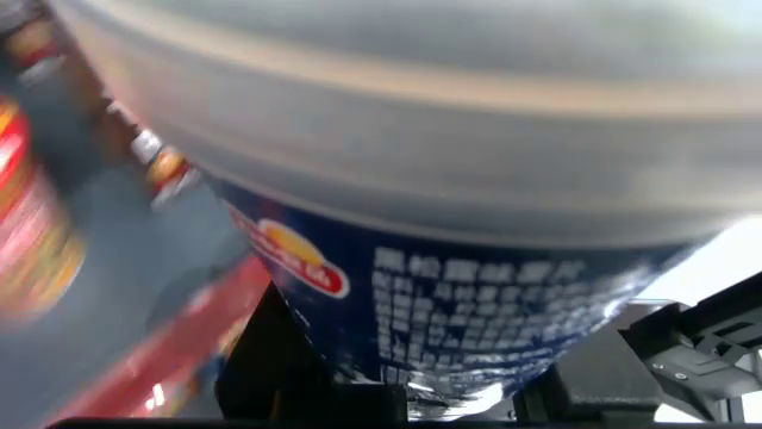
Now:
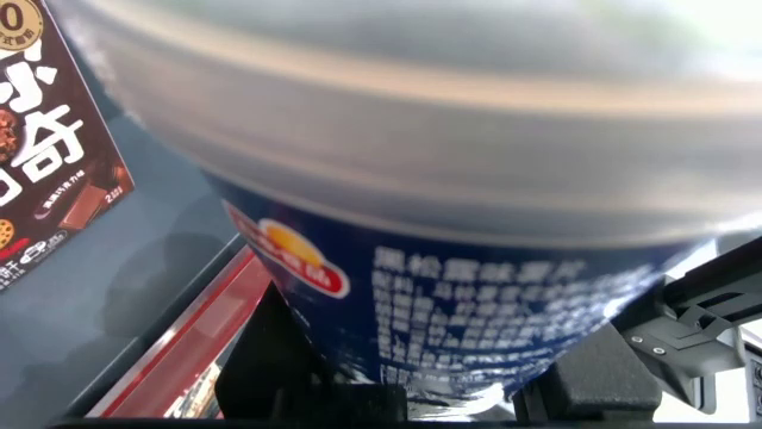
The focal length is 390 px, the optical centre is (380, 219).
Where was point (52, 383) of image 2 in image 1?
[192, 263]
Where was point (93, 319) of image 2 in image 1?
[218, 229]
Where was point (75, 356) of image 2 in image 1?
[206, 250]
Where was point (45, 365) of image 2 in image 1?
[189, 251]
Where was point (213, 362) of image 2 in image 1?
hidden
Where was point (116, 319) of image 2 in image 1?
[233, 231]
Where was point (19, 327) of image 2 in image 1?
[175, 225]
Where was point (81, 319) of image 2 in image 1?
[211, 228]
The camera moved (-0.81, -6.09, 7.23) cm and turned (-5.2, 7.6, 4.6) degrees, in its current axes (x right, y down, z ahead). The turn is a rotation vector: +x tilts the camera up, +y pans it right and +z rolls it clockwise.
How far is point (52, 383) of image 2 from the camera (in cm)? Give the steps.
Match in image 1: (192, 263)
Lens distortion: small
Without the rotation = (192, 263) rotated by (5.2, -7.6, -4.6) degrees = (129, 248)
Parallax in y = 248 - 383 = -135 px
Pixels from centre = 248 - 219 = 29 px
Depth = (focal length × move down - pixels from centre × move ahead) / parallax = (390 × (-6.09) - 29 × 7.23) / (-135) = (-2375.1 - 209.67) / (-135) = -2584.77 / (-135) = 19.1 cm
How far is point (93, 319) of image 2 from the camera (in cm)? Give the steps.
Match in image 1: (218, 229)
Lens distortion: small
Without the rotation = (218, 229) rotated by (5.2, -7.6, -4.6) degrees = (153, 209)
Parallax in y = 209 - 319 = -110 px
Pixels from centre = 209 - 219 = -10 px
Depth = (focal length × move down - pixels from centre × move ahead) / parallax = (390 × (-6.09) - (-10) × 7.23) / (-110) = (-2375.1 - (-72.3)) / (-110) = -2302.8 / (-110) = 20.9 cm
